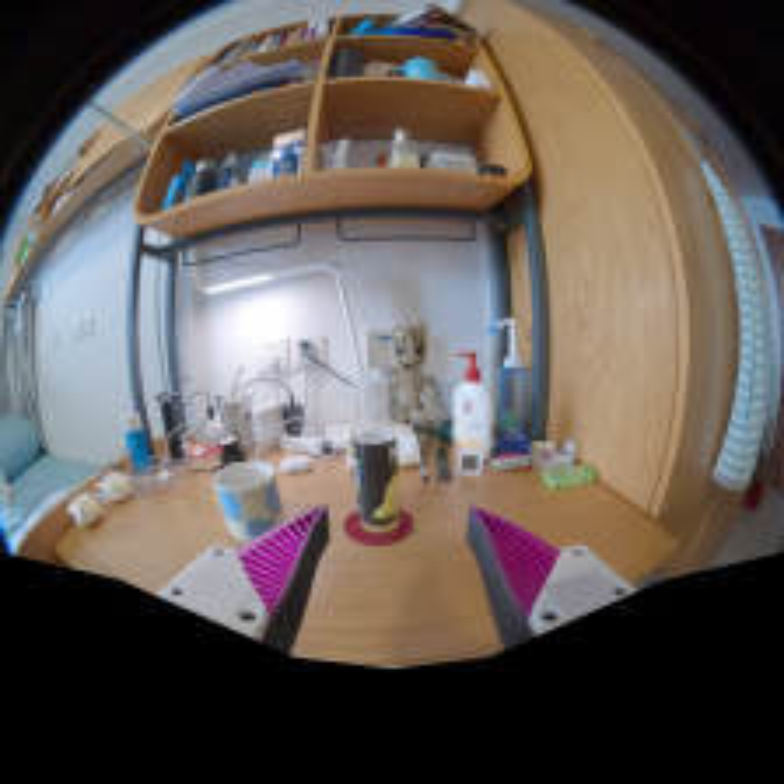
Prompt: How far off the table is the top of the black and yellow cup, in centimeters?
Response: 11.4

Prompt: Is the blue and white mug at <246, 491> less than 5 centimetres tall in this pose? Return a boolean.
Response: false

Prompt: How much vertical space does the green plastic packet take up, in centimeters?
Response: 1.5

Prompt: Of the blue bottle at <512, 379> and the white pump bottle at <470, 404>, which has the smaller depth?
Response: white pump bottle

